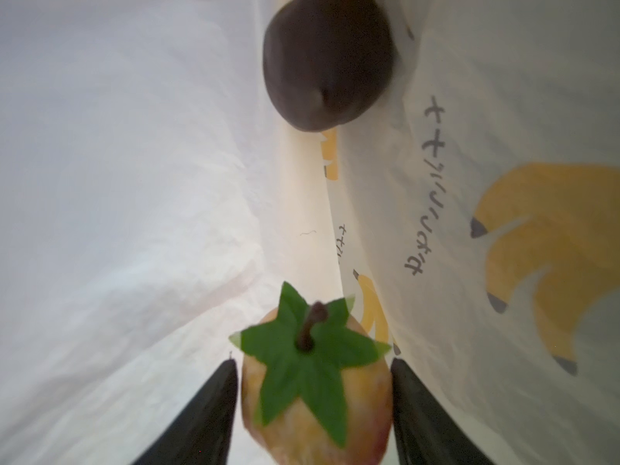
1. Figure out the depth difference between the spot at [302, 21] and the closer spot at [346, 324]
22 mm
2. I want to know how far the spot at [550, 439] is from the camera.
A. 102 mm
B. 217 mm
A.
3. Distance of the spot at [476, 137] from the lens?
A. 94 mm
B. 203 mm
A.
